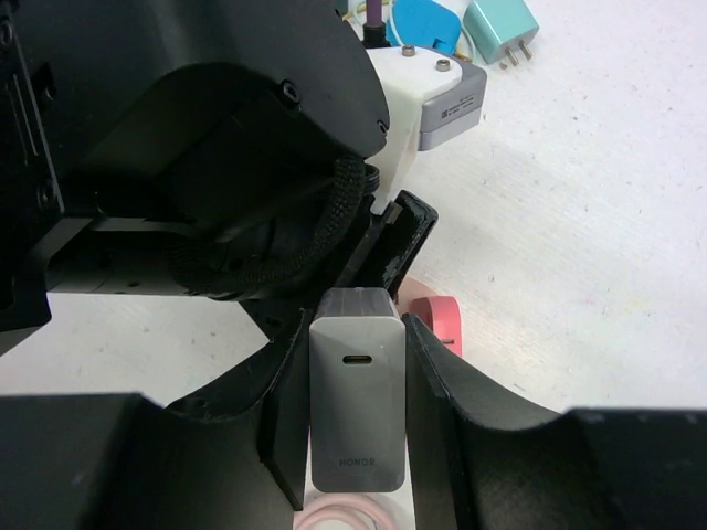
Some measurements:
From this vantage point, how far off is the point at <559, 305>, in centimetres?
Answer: The camera is 32.8 cm from the point at <559, 305>.
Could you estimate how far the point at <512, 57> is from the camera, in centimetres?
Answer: 34.8 cm, roughly.
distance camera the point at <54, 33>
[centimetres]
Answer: Around 9.3 cm.
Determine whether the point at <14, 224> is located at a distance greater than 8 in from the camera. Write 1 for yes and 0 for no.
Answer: 0
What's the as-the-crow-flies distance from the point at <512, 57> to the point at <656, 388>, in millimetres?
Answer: About 279 mm apart.
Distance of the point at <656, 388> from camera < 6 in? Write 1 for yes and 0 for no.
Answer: 0
